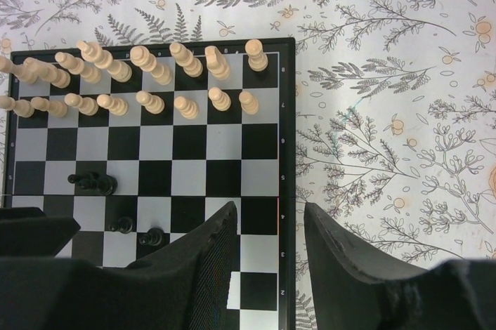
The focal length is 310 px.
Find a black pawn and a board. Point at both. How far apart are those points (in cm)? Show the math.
Black pawn: pixel (121, 226), depth ≈ 26.6 cm
Board: pixel (185, 164), depth ≈ 27.1 cm
Gap across the image ≈ 7.7 cm
Depth gap = 27.1 - 26.6 = 0.5 cm
Straight-line distance = √(gap across the image² + depth gap²) = √(7.7² + 0.5²) = 7.7 cm
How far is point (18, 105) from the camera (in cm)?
27.8
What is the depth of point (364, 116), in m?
0.27
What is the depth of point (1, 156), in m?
0.31
